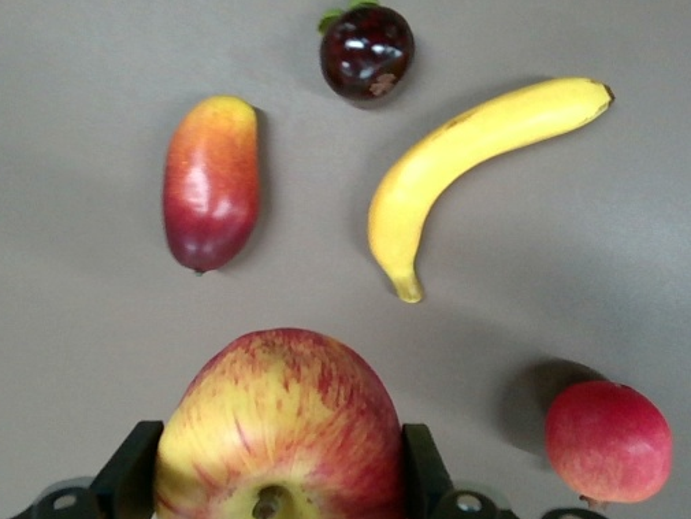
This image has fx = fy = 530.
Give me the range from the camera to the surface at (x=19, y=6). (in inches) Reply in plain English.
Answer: The distance from the camera to the surface at (x=19, y=6) is 15.0 in.
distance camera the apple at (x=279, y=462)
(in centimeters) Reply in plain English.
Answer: Along the camera's viewing axis, the apple at (x=279, y=462) is 12.7 cm out.
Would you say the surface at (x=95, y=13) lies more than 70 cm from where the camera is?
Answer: No.
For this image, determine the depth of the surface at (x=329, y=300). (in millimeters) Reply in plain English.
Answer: In this image, the depth of the surface at (x=329, y=300) is roughly 405 mm.
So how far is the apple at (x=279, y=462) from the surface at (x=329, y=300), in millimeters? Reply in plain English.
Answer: The segment joining the apple at (x=279, y=462) and the surface at (x=329, y=300) has a length of 278 mm.
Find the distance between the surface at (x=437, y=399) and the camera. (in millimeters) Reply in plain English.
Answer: The surface at (x=437, y=399) has a depth from the camera of 412 mm.
